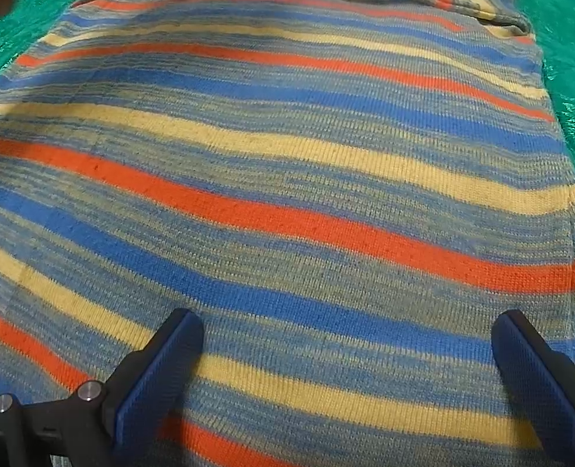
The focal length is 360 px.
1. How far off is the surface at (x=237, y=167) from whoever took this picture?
133 millimeters
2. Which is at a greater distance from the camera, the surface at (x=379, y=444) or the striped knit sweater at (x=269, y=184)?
the striped knit sweater at (x=269, y=184)
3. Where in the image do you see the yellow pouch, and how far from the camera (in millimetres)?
not in frame
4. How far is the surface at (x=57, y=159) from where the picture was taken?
148 millimeters
